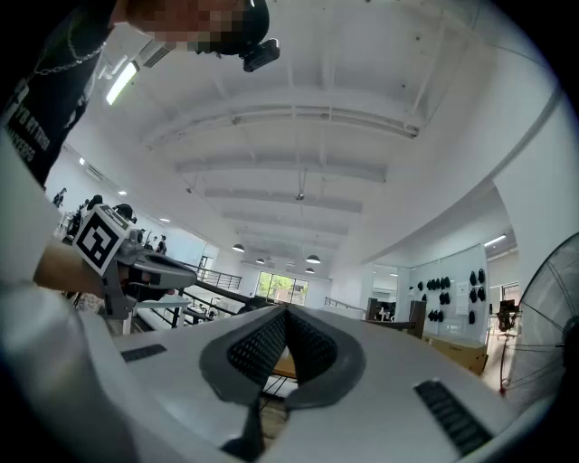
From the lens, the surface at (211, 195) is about 4.35 m away.
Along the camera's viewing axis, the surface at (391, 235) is 1.96 m out.
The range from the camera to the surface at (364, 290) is 3.33 m.
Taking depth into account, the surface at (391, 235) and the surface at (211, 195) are 5.25 m apart.
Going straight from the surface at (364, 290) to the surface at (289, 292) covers 3.65 m.
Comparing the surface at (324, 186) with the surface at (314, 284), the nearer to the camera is the surface at (324, 186).
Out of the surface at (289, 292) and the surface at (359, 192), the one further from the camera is the surface at (289, 292).
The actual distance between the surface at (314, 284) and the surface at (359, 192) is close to 4.78 m.
